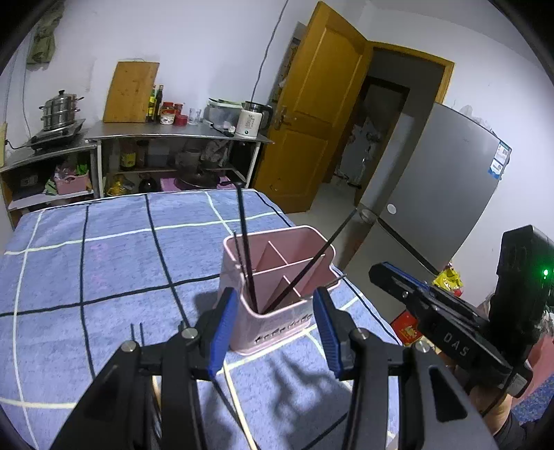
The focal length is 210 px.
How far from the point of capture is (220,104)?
1.17 metres

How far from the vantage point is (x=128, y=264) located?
30.9 cm

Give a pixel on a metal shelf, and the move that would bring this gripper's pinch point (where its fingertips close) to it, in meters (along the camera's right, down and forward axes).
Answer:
[173, 135], offset (-0.535, -0.582, 0.822)

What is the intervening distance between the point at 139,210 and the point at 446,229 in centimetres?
122.1

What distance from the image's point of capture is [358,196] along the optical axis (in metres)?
3.19

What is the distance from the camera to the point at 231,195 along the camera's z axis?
1.965ft

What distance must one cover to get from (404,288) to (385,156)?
3.04m

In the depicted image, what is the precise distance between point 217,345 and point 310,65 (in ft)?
5.56

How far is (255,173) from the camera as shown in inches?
63.32

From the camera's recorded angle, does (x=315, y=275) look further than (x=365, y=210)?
No

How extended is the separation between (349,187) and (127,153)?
142.74 inches

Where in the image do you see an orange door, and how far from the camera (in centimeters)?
[312,138], 164.7 centimeters

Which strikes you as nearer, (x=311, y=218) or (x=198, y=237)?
(x=198, y=237)

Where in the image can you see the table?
(87, 260)

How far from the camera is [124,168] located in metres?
1.13

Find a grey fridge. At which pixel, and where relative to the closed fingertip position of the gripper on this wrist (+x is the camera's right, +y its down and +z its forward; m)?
(433, 208), offset (0.797, -0.182, 0.708)

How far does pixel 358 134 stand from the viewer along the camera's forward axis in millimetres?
3269

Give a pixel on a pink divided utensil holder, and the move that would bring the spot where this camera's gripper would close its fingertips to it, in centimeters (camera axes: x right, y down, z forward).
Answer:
[277,312], offset (0.4, 4.4, 8.6)

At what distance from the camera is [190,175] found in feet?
4.32

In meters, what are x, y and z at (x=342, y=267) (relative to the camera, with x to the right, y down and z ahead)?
(0.576, 0.247, 1.712)

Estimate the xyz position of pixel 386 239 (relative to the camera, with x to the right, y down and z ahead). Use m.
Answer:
(0.629, 0.012, 1.075)
